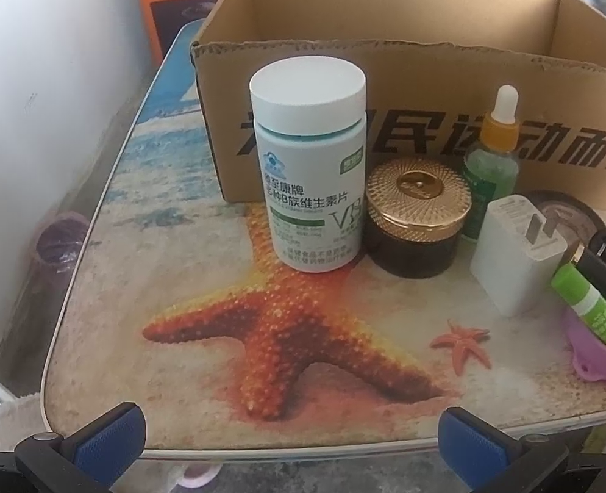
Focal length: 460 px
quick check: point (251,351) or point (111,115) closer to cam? point (251,351)
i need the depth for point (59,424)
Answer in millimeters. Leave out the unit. 195
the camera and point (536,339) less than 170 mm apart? No
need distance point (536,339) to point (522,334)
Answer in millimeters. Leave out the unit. 8
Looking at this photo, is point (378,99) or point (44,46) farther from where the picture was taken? point (44,46)
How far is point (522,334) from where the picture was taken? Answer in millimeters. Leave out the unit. 217
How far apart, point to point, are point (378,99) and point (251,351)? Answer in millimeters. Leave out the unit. 145
